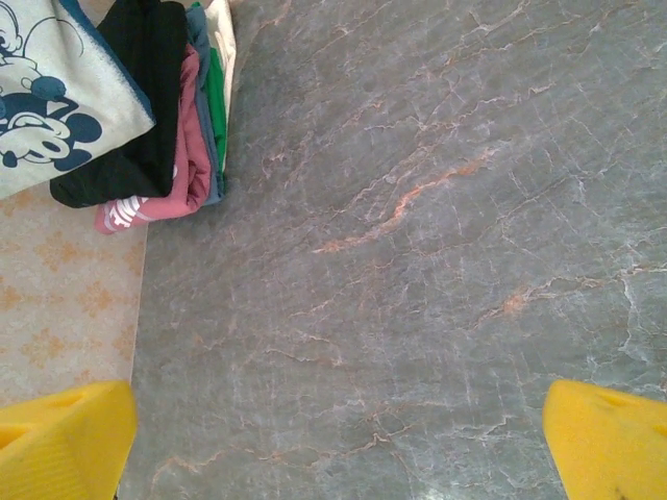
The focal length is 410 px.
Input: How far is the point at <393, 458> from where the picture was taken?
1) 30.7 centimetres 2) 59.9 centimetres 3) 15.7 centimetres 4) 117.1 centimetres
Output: 1
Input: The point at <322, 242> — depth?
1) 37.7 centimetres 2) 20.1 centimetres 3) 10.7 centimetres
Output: 1
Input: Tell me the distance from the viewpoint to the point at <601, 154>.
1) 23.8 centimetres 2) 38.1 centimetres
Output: 1
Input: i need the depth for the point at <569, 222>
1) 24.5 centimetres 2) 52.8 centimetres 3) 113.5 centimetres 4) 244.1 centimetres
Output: 1
